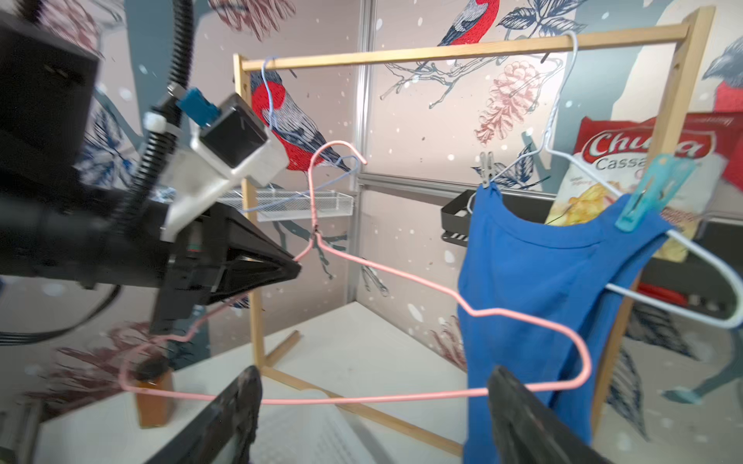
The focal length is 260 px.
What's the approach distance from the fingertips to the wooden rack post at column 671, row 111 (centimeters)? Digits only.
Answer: 22.8
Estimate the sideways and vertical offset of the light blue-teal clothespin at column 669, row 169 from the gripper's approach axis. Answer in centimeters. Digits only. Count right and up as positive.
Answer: [20.9, 4.1]
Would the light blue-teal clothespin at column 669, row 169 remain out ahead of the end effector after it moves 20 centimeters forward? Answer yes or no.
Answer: No.
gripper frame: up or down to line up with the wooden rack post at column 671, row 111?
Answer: up
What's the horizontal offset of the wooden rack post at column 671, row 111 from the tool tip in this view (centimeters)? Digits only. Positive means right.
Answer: 30.4
